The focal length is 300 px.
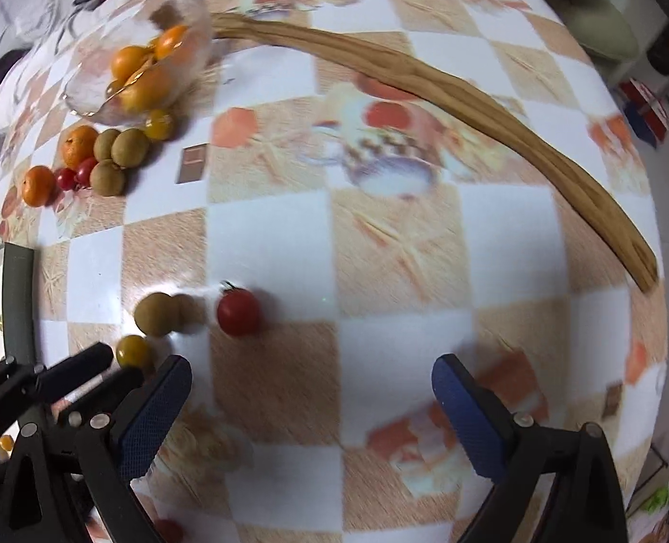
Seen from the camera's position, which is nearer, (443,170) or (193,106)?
(443,170)

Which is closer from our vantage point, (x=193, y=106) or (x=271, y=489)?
(x=271, y=489)

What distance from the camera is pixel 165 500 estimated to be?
0.483 ft

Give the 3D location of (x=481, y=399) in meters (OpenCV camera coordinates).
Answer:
(0.047, 0.040, 0.078)

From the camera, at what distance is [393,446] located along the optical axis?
14.3 centimetres

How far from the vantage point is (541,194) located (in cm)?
15.1

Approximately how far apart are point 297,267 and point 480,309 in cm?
10.5

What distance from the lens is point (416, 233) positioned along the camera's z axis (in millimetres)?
156

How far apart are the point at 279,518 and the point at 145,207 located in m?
0.235

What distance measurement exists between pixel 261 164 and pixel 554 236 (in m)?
0.191

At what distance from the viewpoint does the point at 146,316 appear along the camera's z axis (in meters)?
0.140

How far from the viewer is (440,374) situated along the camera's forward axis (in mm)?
108

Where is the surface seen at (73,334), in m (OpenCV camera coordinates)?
(-0.216, 0.053, 0.170)

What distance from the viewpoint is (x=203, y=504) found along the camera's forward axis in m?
0.145

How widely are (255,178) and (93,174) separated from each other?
5.34 inches

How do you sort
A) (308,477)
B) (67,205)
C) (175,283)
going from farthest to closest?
1. (67,205)
2. (175,283)
3. (308,477)

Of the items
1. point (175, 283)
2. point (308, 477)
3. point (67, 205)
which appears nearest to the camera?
point (308, 477)

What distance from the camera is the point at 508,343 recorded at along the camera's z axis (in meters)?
0.144

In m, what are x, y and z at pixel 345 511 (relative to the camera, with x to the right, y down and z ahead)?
(0.010, 0.150, 0.139)

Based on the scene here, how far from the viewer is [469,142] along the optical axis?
16.0 cm

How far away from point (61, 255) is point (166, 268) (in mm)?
140

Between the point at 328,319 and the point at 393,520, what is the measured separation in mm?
142
